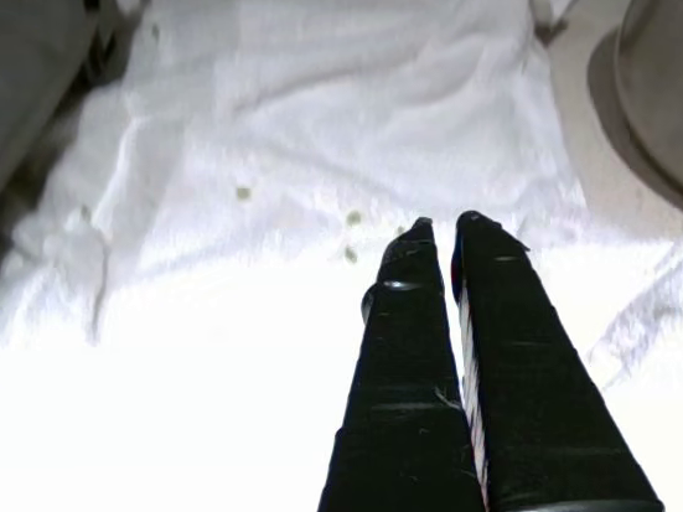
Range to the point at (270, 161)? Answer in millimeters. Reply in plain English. The camera sees the point at (270, 161) at a depth of 449 mm.
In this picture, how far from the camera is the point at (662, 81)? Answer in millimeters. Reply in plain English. Looking through the camera, the point at (662, 81) is about 424 mm away.
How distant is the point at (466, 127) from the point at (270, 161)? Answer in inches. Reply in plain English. The distance of the point at (270, 161) from the point at (466, 127) is about 4.8 in.
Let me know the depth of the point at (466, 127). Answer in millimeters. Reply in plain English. The depth of the point at (466, 127) is 481 mm.
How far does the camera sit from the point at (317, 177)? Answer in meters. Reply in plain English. From the lens, the point at (317, 177) is about 0.443 m away.
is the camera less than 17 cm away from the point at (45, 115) no
